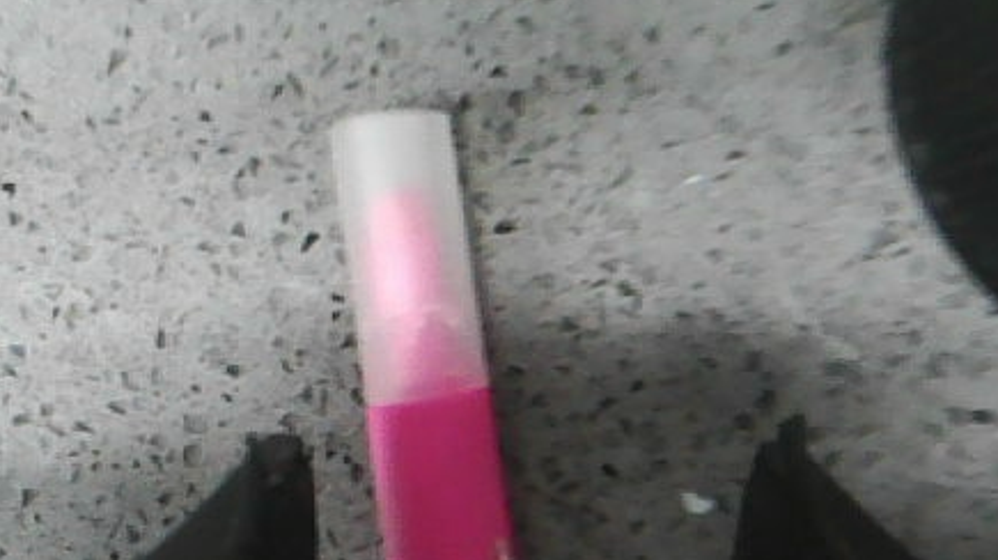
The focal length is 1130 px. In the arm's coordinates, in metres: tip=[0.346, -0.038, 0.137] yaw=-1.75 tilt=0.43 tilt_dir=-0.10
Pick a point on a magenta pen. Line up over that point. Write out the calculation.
Magenta pen: pixel (446, 522)
Spot straight below the gripper: (532, 474)
Error right in the picture ≈ -0.009 m
Error up in the picture ≈ -0.004 m
Picture right, in the arm's axes = (cos(yaw), sin(yaw)) = (cos(-1.75), sin(-1.75)) = (-0.178, -0.984)
Picture up, in the arm's axes = (-sin(yaw), cos(yaw)) = (0.984, -0.178)
Move = error right * picture right + error up * picture up = -0.009 * (-0.178, -0.984) + (-0.004) * (0.984, -0.178) = (-0.002, 0.010) m
Goal = tip + move = (0.346, -0.038) + (-0.002, 0.010) = (0.344, -0.028) m
Length of the move = sqrt((-0.002)^2 + 0.010^2) = 0.010 m
Lined up before the move (within 0.02 m)? 0.010 < 0.02, so yes
